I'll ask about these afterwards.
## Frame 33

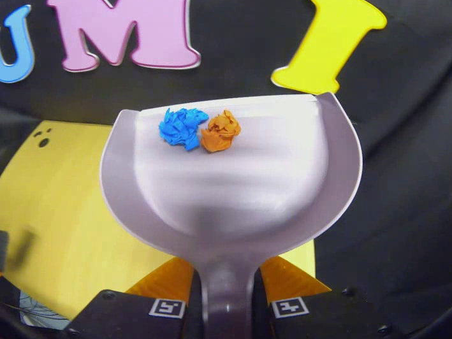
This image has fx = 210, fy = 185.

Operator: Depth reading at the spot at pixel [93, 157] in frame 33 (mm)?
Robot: 463mm.
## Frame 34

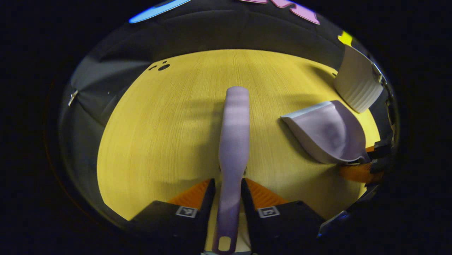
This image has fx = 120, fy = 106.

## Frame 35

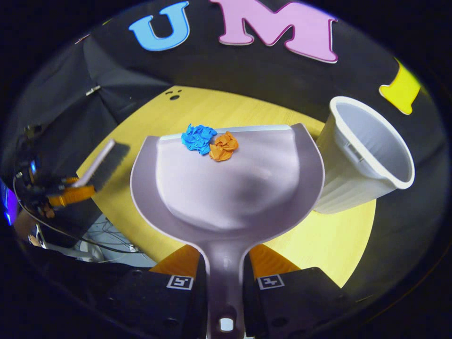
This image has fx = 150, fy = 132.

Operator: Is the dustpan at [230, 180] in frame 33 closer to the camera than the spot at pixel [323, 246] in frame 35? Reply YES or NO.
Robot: YES.
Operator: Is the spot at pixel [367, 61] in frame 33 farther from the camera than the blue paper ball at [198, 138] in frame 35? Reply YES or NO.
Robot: YES.
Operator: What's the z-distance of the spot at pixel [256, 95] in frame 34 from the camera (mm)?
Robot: 214mm.
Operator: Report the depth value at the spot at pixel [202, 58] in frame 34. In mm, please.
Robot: 317mm.
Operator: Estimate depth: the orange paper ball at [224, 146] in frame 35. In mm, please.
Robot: 176mm.
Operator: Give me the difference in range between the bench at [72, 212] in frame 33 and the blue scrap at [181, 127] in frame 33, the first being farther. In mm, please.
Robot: 189mm.
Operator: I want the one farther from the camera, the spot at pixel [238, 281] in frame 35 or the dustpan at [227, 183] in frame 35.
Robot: The dustpan at [227, 183] in frame 35.
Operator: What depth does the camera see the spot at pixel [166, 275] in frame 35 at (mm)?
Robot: 63mm.
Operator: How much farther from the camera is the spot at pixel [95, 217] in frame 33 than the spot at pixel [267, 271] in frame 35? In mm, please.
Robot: 293mm.
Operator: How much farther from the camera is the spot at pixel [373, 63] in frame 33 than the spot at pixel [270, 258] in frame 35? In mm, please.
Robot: 152mm.
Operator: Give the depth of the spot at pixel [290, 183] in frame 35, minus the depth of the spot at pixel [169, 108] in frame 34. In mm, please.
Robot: -58mm.
